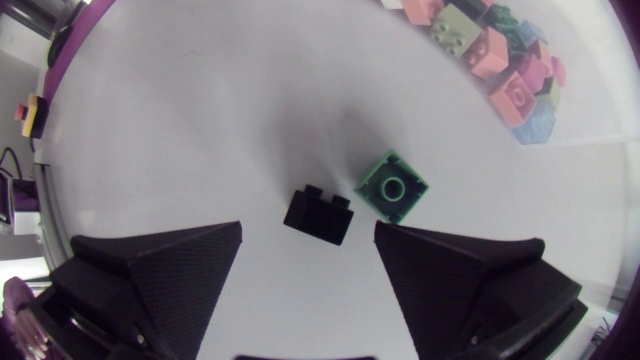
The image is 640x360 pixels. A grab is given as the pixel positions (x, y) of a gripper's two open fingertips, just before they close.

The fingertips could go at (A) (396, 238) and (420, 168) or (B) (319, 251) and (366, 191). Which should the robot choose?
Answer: B

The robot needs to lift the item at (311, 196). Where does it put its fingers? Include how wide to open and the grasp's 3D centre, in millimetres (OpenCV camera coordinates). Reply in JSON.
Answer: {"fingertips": [[307, 244], [335, 174]], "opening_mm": 46, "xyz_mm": [6, 25, 134]}

